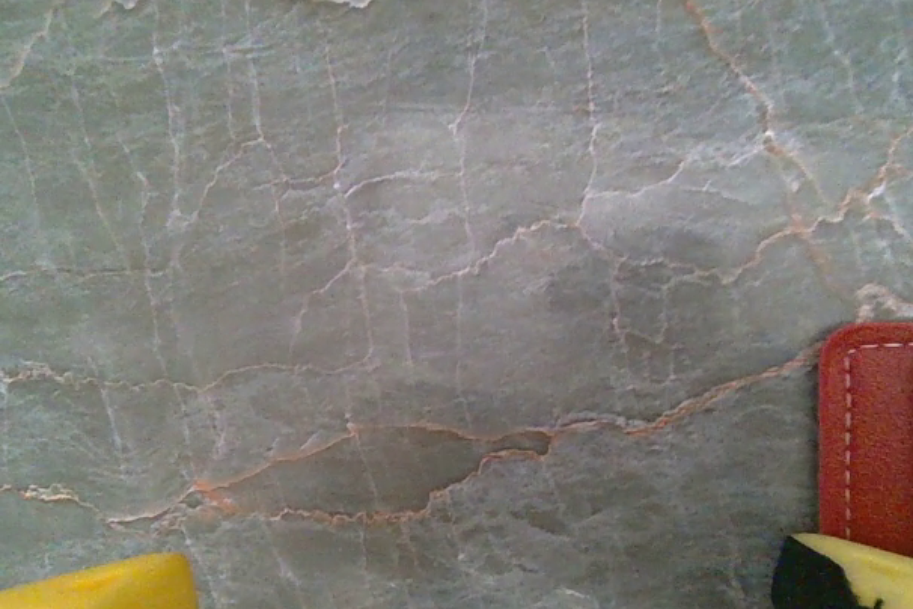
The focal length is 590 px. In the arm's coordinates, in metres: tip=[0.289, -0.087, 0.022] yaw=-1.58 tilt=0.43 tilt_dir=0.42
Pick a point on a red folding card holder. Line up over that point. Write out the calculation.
Red folding card holder: at (876, 365)
Going straight down, the gripper lands at: (497, 535)
Gap right in the image ≈ 0.060 m
Gap up in the image ≈ 0.031 m
Image right, in the arm's axes = (cos(yaw), sin(yaw)) = (cos(-1.58), sin(-1.58)) = (-0.009, -1.000)
Image up, in the arm's axes = (-sin(yaw), cos(yaw)) = (1.000, -0.009)
Move = gap right · image right + gap up · image up = 0.060 · (-0.009, -1.000) + 0.031 · (1.000, -0.009) = (0.030, -0.060) m
Goal = tip + move = (0.289, -0.087) + (0.030, -0.060) = (0.319, -0.147) m
Distance to move = √(0.030² + (-0.060)²) = 0.067 m
Lined up before moving (within 0.02 m)? 0.067 ≥ 0.02, so no
